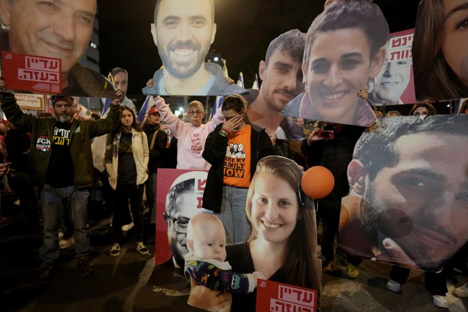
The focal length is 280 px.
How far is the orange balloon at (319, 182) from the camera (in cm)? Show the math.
Endpoints: (300, 182), (334, 182)
Physical size ≈ 27.0 cm
Apparent size = 334 - 300 = 34 px
Distance = focal length · physical size / apparent size = 280 · 27.0 / 34 = 222.4 cm
